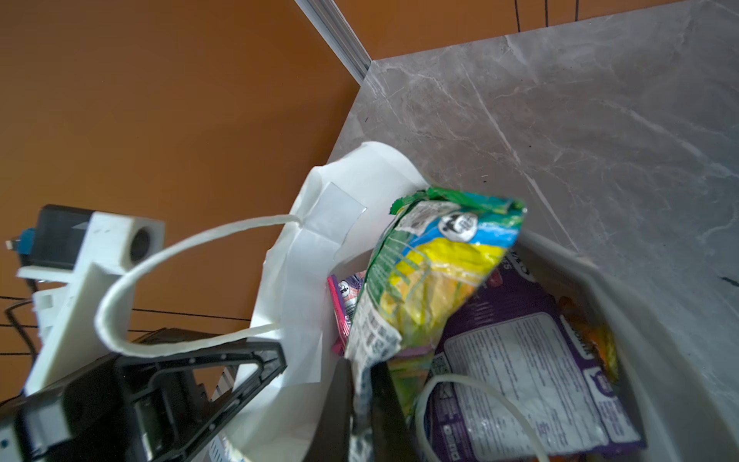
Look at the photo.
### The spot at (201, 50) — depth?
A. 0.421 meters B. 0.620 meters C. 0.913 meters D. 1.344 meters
A

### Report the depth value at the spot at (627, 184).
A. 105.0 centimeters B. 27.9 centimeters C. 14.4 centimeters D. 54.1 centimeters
B

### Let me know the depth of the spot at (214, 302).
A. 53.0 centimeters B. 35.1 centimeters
A

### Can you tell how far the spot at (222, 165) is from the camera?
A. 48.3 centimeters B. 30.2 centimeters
A

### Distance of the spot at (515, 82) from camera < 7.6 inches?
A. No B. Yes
A

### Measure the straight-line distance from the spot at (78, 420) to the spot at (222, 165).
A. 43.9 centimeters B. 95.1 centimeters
A

